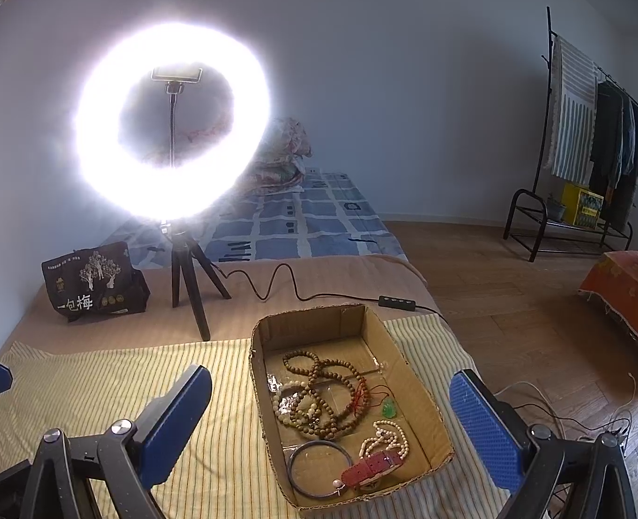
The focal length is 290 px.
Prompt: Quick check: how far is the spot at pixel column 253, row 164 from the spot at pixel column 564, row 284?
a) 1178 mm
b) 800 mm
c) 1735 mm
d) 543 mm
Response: c) 1735 mm

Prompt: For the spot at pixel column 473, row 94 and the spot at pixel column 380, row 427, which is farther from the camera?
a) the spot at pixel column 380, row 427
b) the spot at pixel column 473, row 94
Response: b) the spot at pixel column 473, row 94

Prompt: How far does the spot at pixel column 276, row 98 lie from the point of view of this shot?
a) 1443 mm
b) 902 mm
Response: a) 1443 mm

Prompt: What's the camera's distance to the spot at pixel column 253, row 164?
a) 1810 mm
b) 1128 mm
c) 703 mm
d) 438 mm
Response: b) 1128 mm

